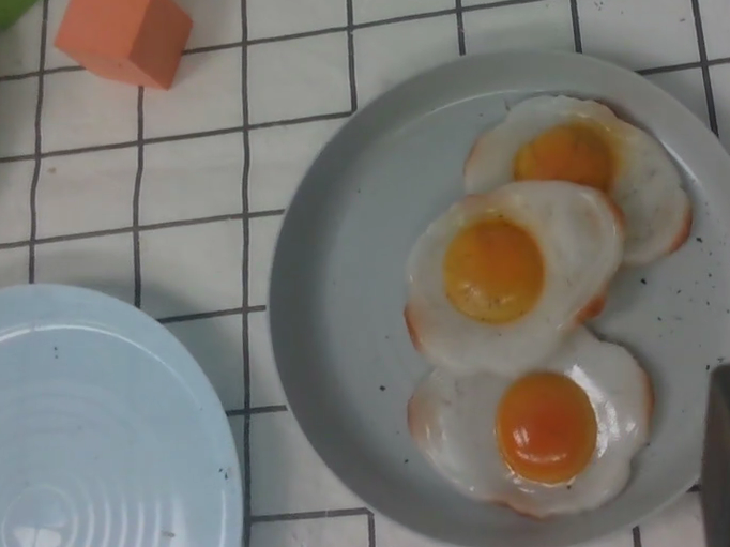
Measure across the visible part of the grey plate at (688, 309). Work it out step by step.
Actual span ≈ 18.7 cm
Opposite edges: (394, 521), (638, 76)
Span in pixels = √((638 - 394)² + (521 - 76)²) = 508 px
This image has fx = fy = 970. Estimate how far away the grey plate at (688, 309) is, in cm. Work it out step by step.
Depth = focal length × actual span / span in pixels = 970 × 18.7 / 508 = 35.7 cm
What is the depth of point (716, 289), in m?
0.357
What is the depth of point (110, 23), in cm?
40.1
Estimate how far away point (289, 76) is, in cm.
41.8
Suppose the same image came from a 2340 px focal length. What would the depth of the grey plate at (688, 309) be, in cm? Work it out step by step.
Depth = focal length × actual span / span in pixels = 2340 × 18.7 / 508 = 86.1 cm
